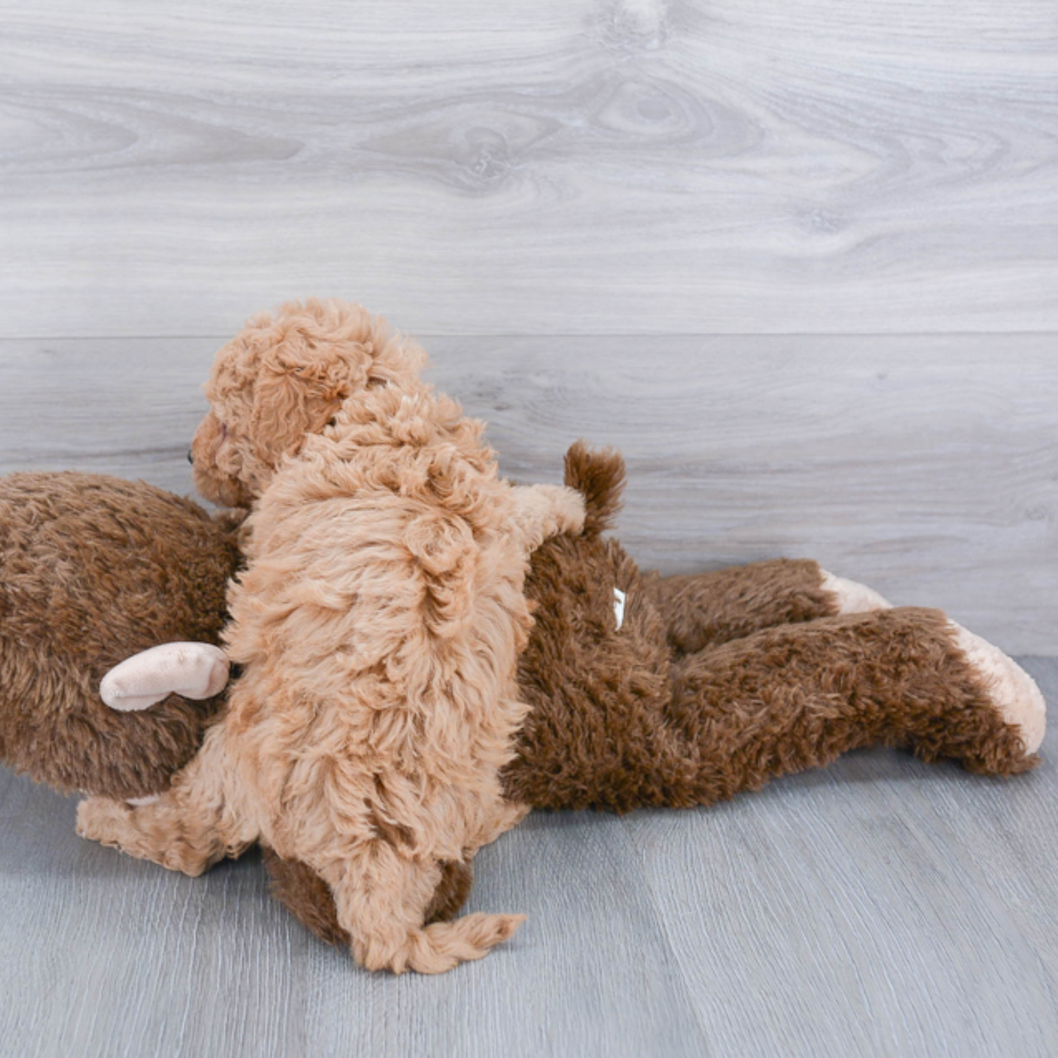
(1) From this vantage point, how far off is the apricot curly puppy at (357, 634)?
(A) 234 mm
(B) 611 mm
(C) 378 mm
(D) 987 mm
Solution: (B) 611 mm
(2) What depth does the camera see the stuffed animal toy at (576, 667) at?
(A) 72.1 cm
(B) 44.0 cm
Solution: (A) 72.1 cm
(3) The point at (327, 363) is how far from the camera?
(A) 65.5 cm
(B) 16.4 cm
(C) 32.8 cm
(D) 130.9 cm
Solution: (A) 65.5 cm
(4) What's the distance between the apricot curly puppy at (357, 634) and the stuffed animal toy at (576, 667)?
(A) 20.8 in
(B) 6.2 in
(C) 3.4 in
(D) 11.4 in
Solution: (B) 6.2 in
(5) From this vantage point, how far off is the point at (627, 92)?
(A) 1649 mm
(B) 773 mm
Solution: (B) 773 mm
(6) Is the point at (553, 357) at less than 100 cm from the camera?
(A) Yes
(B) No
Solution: (A) Yes
